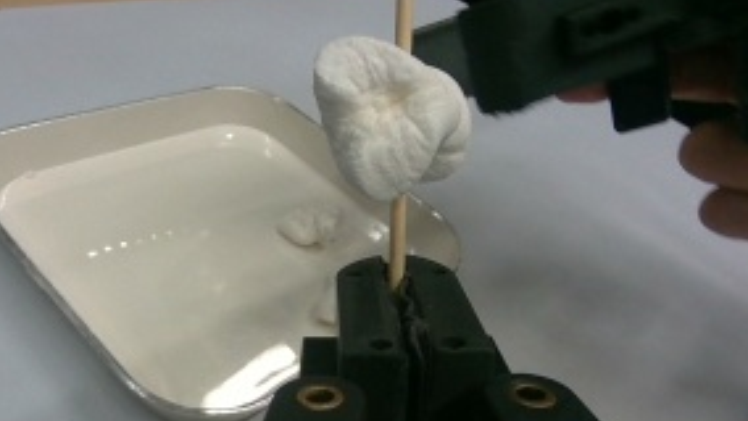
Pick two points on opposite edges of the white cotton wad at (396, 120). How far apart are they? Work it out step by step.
Physical span: about 2.5 cm
Edge pixels: (363, 38), (420, 179)
Span in pixels = sqrt((420 - 363)^2 + (179 - 38)^2) = 152 px
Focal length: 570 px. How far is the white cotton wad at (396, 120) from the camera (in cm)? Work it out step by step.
Depth = focal length * physical span / span in pixels = 570 * 2.5 / 152 = 9.4 cm
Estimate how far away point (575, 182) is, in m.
0.35
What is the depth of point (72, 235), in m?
0.21
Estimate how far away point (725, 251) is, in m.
0.34
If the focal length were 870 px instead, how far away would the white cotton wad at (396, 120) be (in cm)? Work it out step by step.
Depth = focal length * physical span / span in pixels = 870 * 2.5 / 152 = 14.3 cm
